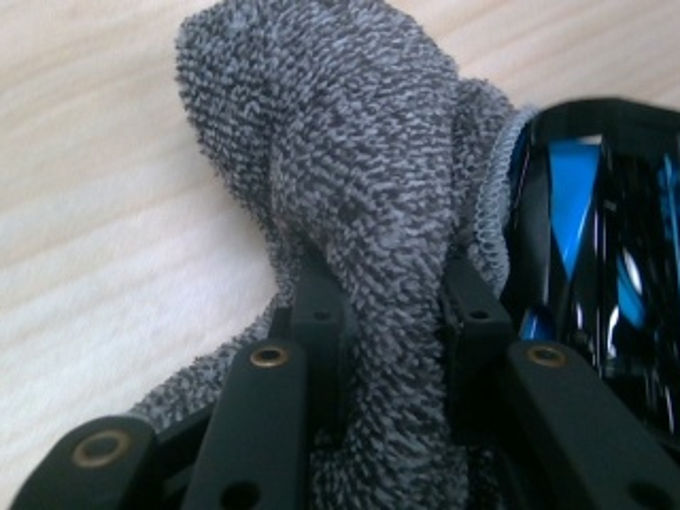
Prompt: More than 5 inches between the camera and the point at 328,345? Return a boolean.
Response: false

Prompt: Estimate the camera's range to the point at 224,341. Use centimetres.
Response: about 11.6 centimetres

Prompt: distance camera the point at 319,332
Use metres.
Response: about 0.072 metres

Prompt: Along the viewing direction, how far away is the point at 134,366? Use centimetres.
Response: about 11.1 centimetres

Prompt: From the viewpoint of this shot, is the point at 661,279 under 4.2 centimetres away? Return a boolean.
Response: false

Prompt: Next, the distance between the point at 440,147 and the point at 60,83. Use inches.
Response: about 4.3 inches

